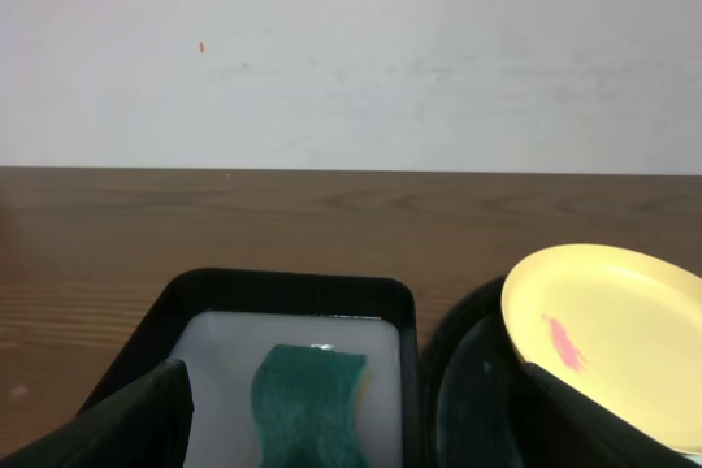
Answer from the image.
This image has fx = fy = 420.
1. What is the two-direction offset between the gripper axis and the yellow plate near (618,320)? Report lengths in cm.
It's 21.1 centimetres to the right and 13.5 centimetres down.
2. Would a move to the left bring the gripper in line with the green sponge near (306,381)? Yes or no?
Yes
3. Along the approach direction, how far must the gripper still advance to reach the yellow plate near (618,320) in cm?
Approx. 19.8 centimetres.
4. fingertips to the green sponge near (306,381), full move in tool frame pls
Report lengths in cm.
In the tool frame, the offset from the fingertips to the green sponge near (306,381) is 2.7 centimetres to the left, 12.1 centimetres down and 12.0 centimetres forward.
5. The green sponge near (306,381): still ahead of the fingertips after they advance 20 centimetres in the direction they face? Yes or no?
No
